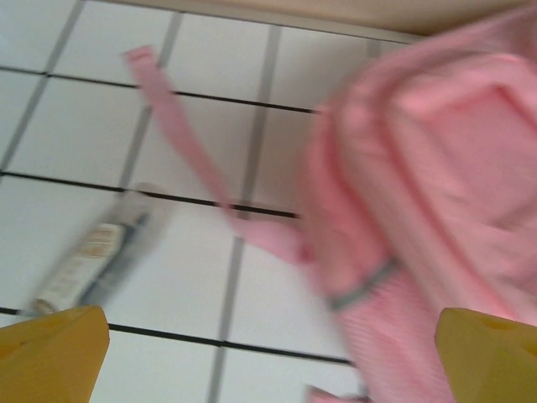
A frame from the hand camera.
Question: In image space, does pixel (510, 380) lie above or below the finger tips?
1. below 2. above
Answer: 1.

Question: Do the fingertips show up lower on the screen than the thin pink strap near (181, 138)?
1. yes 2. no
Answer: 1.

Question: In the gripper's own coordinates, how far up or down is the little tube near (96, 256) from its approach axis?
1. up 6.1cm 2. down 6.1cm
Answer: 2.

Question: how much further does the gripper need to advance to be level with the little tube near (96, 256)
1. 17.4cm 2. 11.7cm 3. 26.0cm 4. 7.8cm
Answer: 2.

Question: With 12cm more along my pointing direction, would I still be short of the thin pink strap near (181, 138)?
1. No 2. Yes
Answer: 2.

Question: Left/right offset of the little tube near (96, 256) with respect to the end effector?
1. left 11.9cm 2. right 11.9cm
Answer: 1.

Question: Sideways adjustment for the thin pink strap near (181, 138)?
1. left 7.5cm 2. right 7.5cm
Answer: 1.

